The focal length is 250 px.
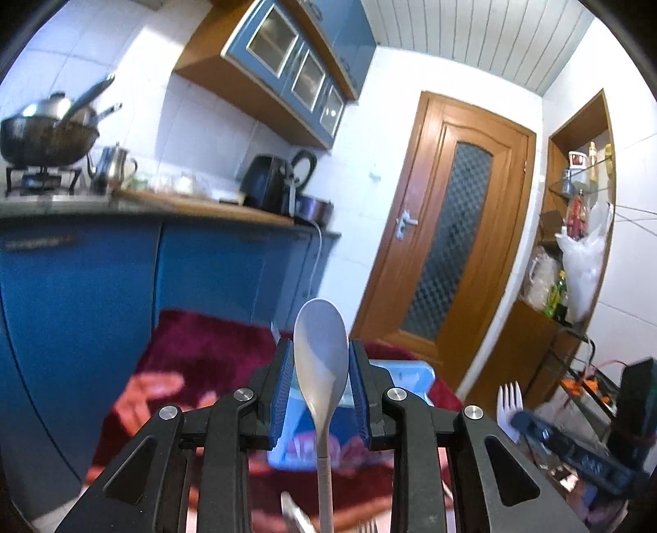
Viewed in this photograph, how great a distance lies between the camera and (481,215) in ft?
4.22

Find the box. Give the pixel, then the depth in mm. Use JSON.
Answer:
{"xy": [411, 369], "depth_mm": 295}

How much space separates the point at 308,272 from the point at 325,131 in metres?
0.86

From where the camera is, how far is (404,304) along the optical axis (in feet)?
4.95

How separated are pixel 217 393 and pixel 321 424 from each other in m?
0.26

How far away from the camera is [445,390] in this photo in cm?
45.0

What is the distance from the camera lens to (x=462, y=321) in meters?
1.41

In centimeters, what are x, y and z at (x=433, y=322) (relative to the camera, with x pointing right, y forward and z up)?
(70.0, 147.7, -26.5)

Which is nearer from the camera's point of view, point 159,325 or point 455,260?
point 159,325

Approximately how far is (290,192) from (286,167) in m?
0.14

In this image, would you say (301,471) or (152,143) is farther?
(152,143)

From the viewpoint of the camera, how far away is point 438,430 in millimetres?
65

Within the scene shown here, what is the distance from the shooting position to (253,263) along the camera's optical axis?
0.86 meters

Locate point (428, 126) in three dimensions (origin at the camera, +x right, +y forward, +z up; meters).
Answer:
(0.677, 1.296, 0.983)

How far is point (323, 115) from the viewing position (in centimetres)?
125.8

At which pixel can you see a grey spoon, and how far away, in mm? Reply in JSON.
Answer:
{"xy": [321, 357], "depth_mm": 121}

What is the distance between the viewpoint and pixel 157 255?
47.5 centimetres

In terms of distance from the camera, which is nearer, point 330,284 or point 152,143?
point 152,143

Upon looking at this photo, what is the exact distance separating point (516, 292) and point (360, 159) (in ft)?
4.23
